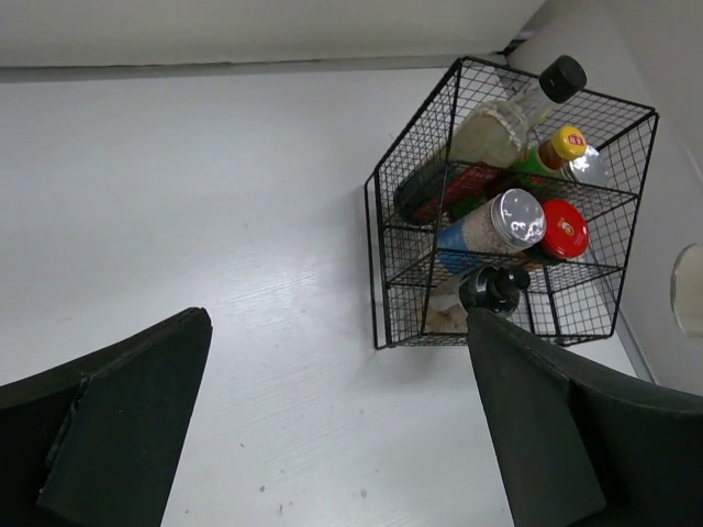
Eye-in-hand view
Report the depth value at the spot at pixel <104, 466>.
8.7cm
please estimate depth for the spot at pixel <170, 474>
11.8cm
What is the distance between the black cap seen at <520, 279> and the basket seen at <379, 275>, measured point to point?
19.0cm
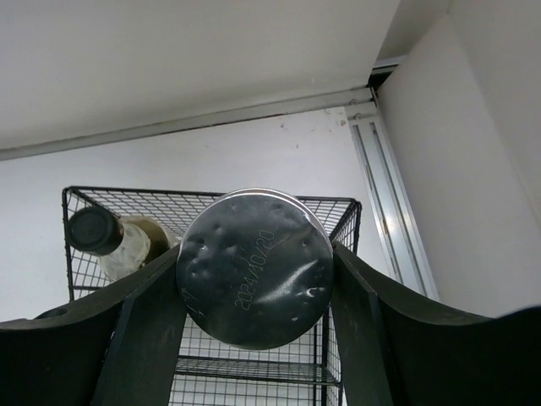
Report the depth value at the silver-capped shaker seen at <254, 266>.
11.7cm
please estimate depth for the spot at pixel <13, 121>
50.6cm
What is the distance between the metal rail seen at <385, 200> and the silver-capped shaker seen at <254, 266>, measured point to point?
46.5cm
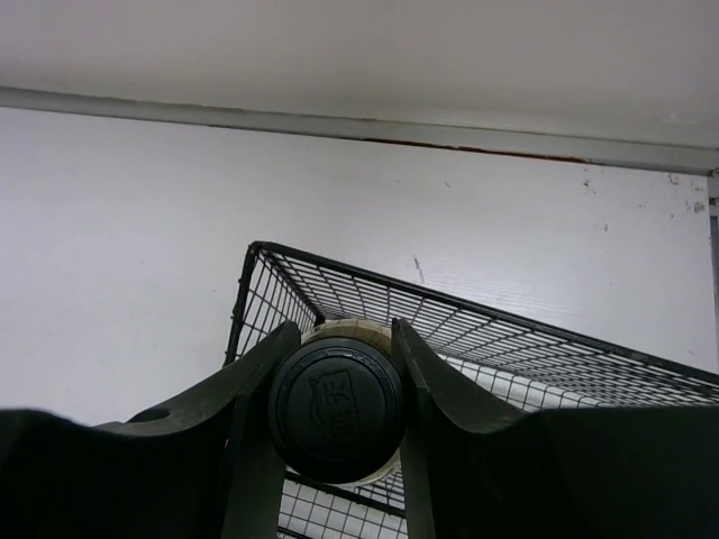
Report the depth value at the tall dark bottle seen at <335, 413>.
9.6cm
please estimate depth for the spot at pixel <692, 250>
39.6cm
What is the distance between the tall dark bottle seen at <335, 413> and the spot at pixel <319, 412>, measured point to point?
0.3cm
